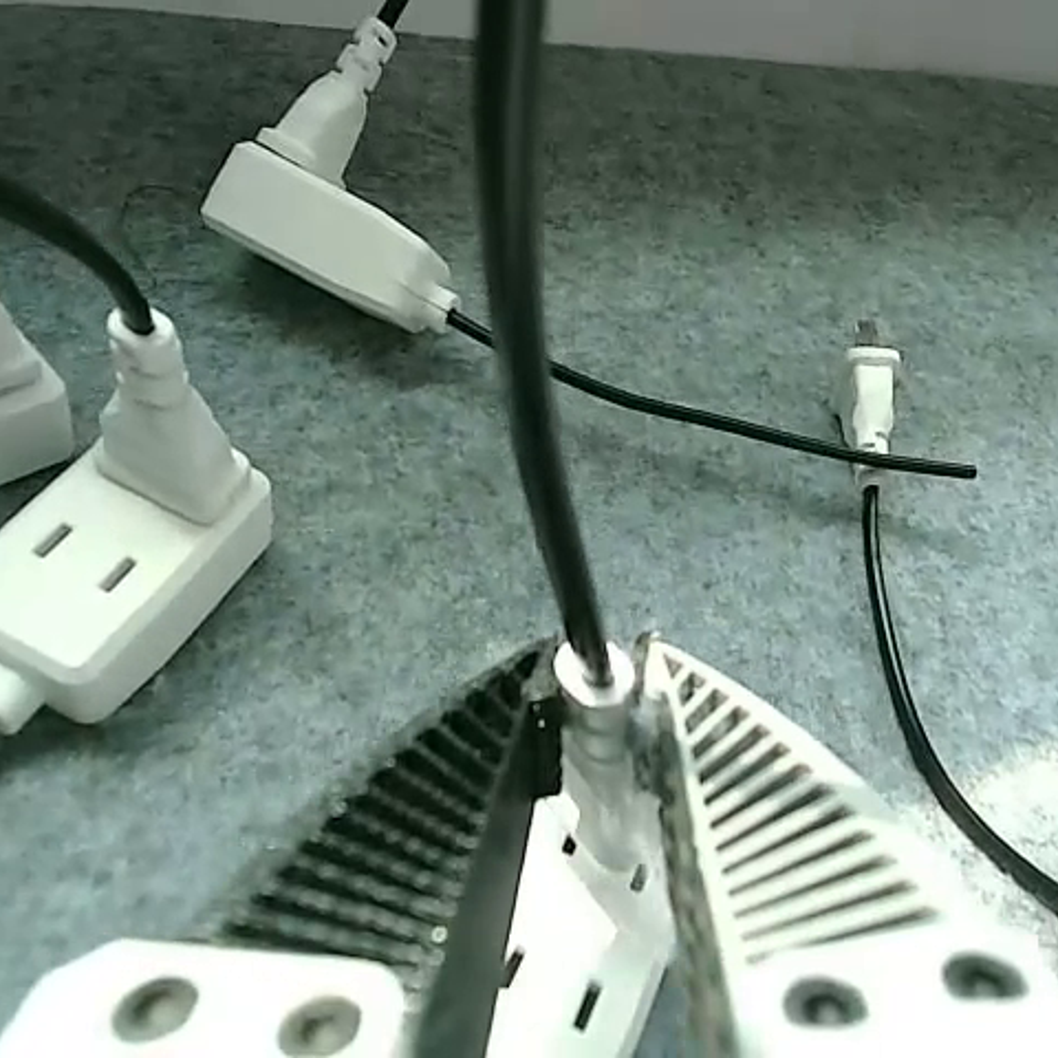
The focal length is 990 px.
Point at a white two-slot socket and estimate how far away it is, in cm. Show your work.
Pixel: (95, 583)
Edges: (44, 492), (188, 635)
Size in pixels = √((188 - 44)² + (635 - 492)²) = 203 px
Real size ≈ 3.2 cm
Distance = focal length · real size / size in pixels = 990 · 3.2 / 203 = 15.6 cm
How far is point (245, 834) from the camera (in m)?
0.16
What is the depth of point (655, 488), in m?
0.23
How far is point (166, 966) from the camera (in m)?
0.07
